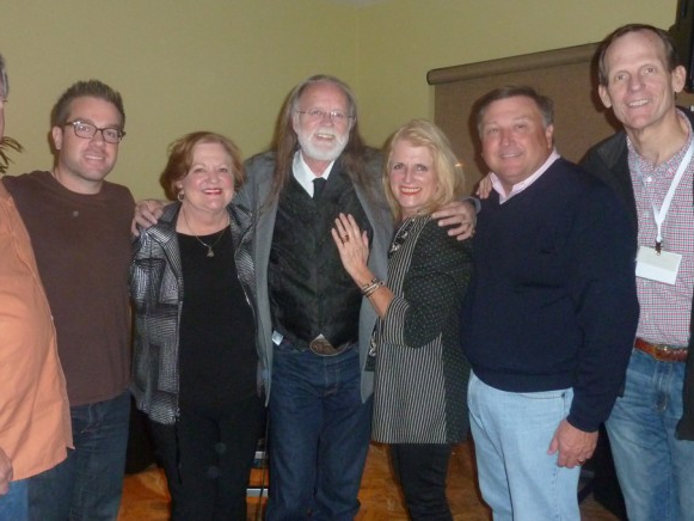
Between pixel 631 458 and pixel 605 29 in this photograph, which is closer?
pixel 631 458

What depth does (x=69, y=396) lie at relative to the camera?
178 centimetres

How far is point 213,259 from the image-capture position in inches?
78.6

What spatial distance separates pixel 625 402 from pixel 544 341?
334mm

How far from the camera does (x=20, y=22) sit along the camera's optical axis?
11.2 feet

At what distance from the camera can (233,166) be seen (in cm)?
206

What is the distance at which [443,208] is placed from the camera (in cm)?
188

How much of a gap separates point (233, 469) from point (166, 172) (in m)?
0.96

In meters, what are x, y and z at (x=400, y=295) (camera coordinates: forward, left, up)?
(1.87, -0.15, -0.10)

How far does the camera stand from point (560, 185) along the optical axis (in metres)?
1.67

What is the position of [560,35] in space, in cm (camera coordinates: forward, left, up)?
(378, -121, 128)

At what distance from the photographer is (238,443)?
2.05 meters

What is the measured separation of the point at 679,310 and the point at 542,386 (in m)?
0.39

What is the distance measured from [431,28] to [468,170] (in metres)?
1.03

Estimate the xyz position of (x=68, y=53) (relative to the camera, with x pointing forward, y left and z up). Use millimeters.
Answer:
(3606, 1557, 1160)

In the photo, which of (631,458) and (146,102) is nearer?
(631,458)

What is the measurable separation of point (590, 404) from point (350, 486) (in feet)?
2.89

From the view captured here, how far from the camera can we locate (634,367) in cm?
176

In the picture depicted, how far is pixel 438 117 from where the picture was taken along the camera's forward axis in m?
4.58

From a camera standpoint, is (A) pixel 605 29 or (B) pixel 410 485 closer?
(B) pixel 410 485

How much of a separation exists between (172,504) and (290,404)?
51 centimetres
